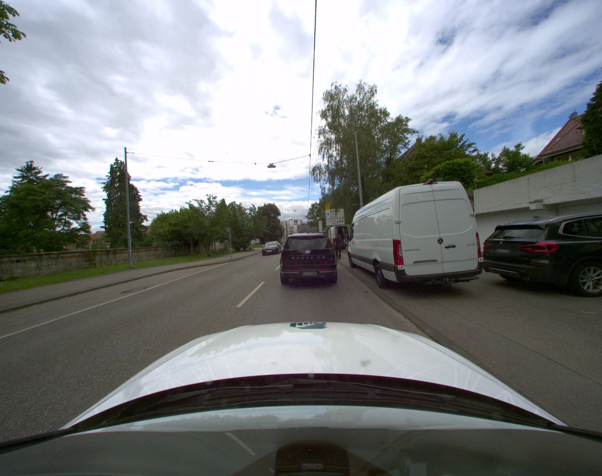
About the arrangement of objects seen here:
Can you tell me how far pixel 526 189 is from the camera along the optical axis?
30.9ft

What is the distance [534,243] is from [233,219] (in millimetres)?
31607

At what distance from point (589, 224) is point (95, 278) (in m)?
19.0

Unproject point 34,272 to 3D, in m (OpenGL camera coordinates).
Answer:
(-15.00, -1.98, -12.47)

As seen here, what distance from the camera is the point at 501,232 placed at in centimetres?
590

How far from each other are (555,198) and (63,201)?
57664mm

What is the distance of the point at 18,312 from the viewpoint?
6.27m

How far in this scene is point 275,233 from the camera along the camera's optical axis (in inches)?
2400

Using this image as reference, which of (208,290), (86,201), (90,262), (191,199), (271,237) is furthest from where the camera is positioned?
(271,237)

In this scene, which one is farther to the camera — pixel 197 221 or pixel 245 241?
pixel 245 241

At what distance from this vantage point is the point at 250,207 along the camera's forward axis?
36.6 meters

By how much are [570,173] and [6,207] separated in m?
59.7

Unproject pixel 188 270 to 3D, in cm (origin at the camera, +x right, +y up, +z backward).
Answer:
(-740, -213, -1434)

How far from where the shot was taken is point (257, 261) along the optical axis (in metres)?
16.9

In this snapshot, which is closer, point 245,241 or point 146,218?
point 245,241

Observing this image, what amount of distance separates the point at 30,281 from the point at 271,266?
1136 cm

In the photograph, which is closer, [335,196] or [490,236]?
[490,236]

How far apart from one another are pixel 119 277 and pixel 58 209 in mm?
43513

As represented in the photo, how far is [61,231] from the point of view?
132 ft

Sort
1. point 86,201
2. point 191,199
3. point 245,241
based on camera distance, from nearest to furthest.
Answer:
point 191,199 → point 245,241 → point 86,201

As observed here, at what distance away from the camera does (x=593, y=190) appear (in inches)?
285

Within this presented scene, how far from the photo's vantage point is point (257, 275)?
9.44m

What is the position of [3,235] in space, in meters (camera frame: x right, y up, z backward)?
(-48.01, 0.22, -35.83)
